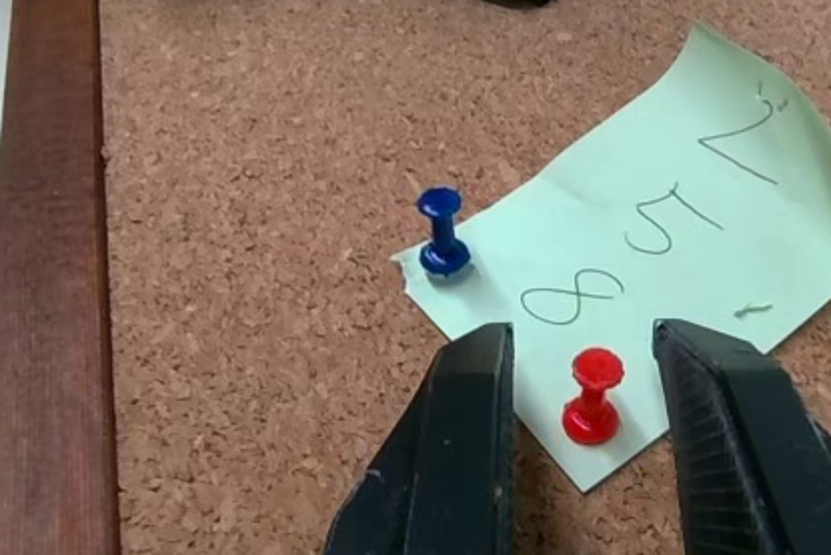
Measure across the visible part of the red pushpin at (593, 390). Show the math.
Real size ≈ 1.3 cm
Endpoints: (589, 445), (597, 348)
Size in the image = √((597 - 589)² + (445 - 348)²) = 97 px
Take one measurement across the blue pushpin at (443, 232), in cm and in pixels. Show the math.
Real size ≈ 1.4 cm
Endpoints: (441, 187), (445, 277)
Size in the image = √((445 - 441)² + (277 - 187)²) = 90 px
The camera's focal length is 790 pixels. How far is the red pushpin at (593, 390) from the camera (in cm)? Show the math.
Depth = focal length · real size / size in the image = 790 · 1.3 / 97 = 10.6 cm
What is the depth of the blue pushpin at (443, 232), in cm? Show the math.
Depth = focal length · real size / size in the image = 790 · 1.4 / 90 = 12.3 cm
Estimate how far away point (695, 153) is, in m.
0.148
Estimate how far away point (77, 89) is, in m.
0.161
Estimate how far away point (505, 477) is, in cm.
7.3
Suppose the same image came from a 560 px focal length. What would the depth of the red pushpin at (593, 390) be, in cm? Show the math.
Depth = focal length · real size / size in the image = 560 · 1.3 / 97 = 7.5 cm
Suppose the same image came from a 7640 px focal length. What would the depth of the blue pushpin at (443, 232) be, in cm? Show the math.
Depth = focal length · real size / size in the image = 7640 · 1.4 / 90 = 118.8 cm
